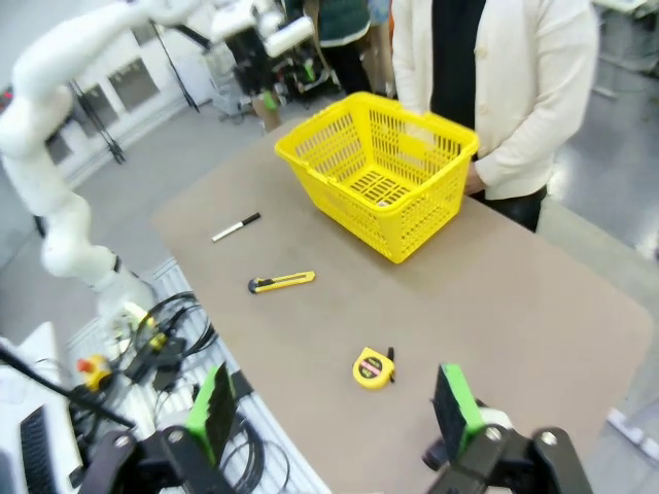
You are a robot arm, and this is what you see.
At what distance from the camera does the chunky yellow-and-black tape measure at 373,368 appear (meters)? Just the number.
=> 0.574
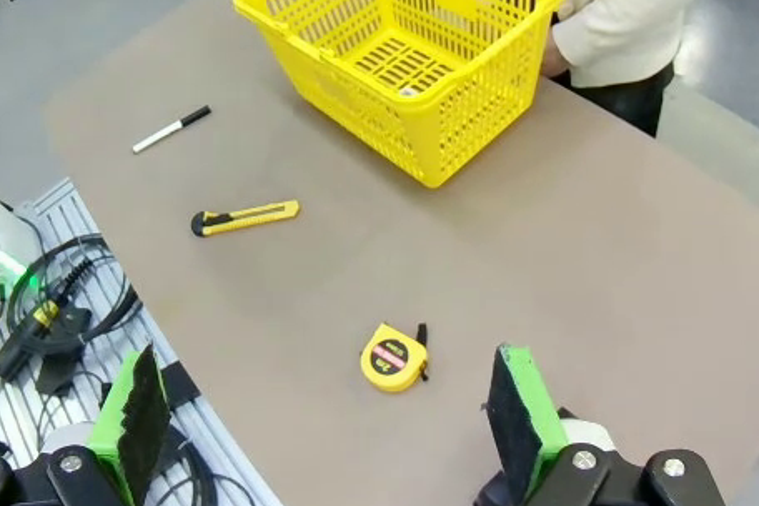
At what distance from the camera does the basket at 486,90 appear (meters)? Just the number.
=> 0.627
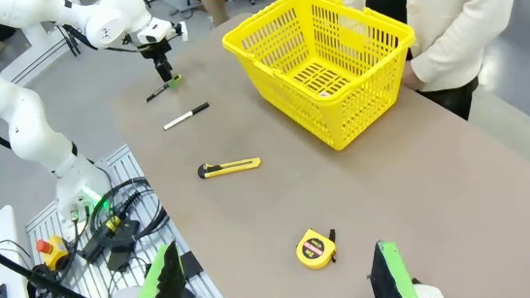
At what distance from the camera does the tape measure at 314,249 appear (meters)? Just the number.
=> 0.573
